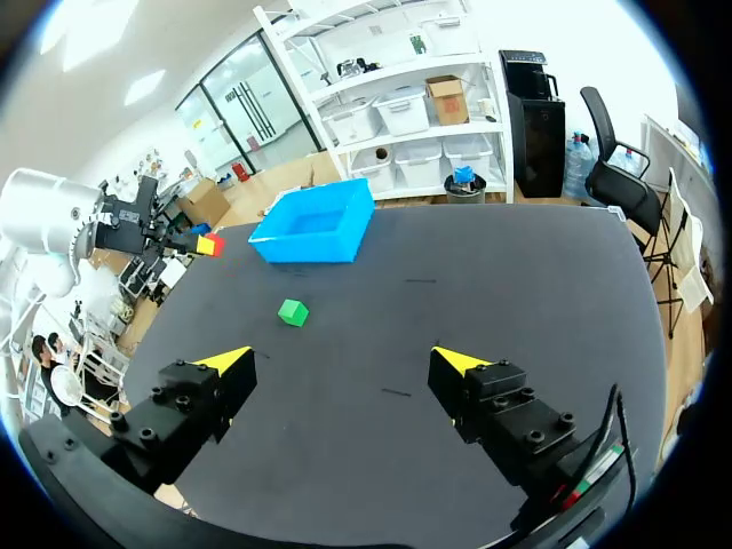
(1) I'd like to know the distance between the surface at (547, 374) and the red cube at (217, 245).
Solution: Roughly 46.6 centimetres
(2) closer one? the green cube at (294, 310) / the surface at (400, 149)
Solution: The green cube at (294, 310)
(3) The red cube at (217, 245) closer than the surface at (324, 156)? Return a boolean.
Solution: True
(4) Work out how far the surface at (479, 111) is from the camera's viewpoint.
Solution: Roughly 106.9 centimetres
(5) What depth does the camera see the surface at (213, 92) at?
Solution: Roughly 286.3 centimetres
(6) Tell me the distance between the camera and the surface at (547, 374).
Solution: Roughly 18.1 centimetres
